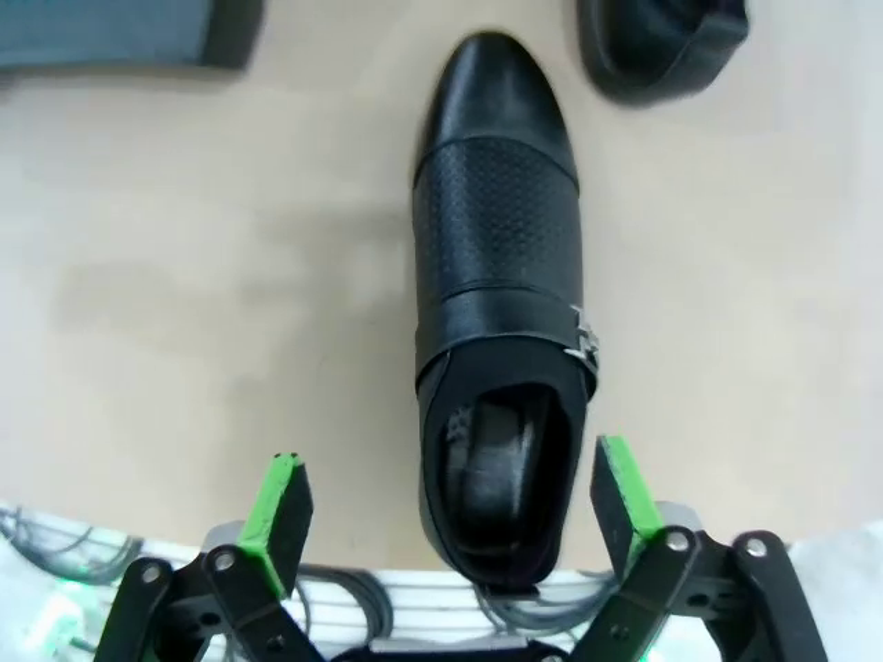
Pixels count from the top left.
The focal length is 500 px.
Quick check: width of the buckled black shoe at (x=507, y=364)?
6.8 cm
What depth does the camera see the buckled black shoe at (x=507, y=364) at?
18.4 cm
